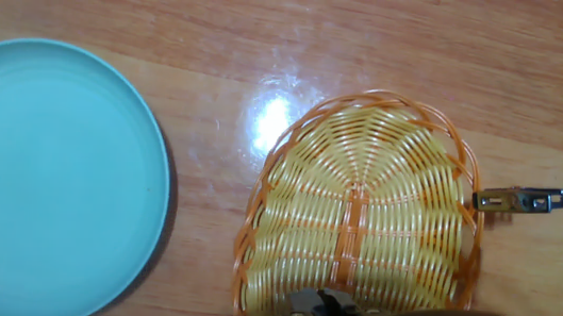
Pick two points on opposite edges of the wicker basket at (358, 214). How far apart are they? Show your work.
Real span ≈ 13.7 cm
Edge pixels: (248, 207), (463, 197)
Span in pixels = √((463 - 248)² + (207 - 197)²) = 215 px
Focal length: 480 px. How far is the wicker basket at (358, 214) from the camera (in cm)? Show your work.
Depth = focal length · real span / span in pixels = 480 · 13.7 / 215 = 30.6 cm
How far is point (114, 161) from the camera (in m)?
0.35
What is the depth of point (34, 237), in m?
0.35
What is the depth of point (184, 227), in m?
0.35
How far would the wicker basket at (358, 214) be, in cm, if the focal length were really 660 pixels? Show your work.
Depth = focal length · real span / span in pixels = 660 · 13.7 / 215 = 42.1 cm
